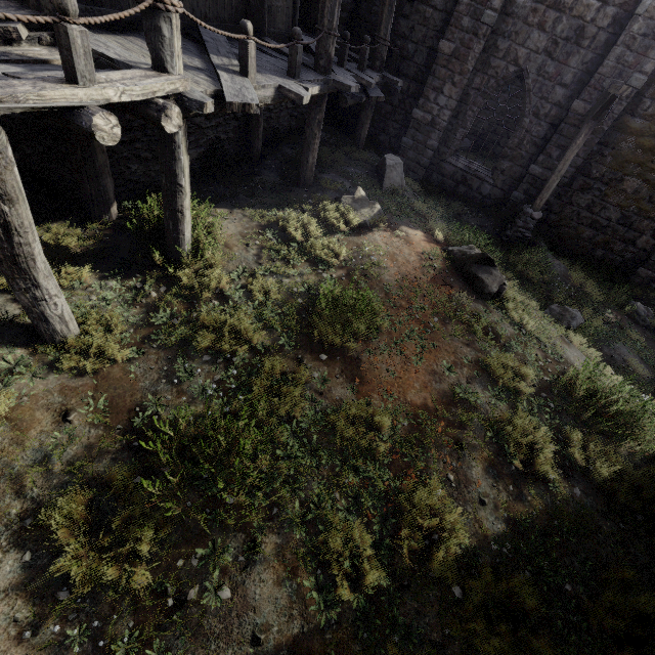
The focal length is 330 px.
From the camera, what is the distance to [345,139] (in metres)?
12.2

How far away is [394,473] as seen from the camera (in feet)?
15.3

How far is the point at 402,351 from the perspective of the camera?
604cm

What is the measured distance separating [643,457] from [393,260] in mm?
5848

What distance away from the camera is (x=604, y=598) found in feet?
13.1

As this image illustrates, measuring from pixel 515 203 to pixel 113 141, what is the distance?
13.3 m

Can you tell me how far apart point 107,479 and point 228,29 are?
29.8 feet

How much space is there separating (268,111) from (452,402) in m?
9.97

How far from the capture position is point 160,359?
16.2 ft

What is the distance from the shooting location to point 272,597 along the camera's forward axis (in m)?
3.45

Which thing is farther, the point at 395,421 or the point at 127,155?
the point at 127,155

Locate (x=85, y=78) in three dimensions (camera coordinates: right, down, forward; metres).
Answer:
(-2.52, -2.60, 3.41)

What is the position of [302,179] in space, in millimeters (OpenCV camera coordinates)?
(-699, -4124, 9133)

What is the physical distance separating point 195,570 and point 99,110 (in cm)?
494

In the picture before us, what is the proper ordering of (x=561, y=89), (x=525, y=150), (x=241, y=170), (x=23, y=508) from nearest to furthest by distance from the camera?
(x=23, y=508) < (x=241, y=170) < (x=561, y=89) < (x=525, y=150)

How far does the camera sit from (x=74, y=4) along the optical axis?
3092 millimetres

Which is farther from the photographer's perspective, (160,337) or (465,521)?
(160,337)

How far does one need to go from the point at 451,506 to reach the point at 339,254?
208 inches

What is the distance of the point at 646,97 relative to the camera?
9.91 m

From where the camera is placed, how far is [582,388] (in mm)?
5805

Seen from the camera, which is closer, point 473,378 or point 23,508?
point 23,508

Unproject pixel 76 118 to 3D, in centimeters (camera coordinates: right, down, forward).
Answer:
(-260, -217, 339)

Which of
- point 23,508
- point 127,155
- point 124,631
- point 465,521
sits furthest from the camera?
point 127,155
